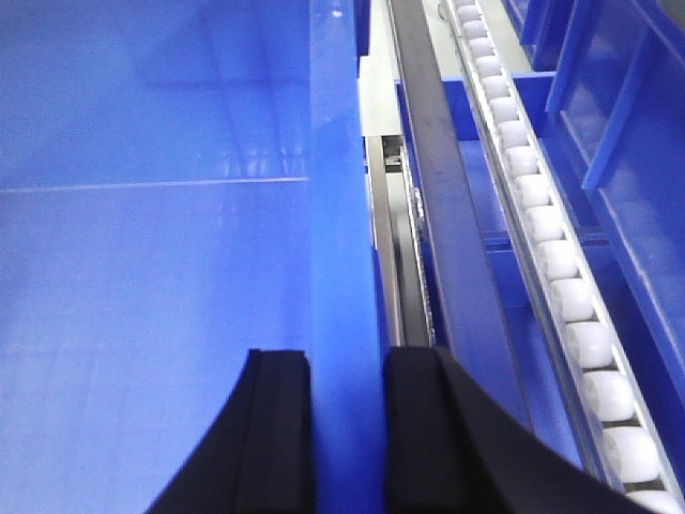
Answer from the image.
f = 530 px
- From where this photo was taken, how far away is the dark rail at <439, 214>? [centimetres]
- 38.2 cm
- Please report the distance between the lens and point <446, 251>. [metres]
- 0.364 m
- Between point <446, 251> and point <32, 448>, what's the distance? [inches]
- 10.5 in
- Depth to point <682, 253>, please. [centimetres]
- 32.6 cm
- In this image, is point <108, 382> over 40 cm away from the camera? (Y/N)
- N
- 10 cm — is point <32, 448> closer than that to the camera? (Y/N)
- N
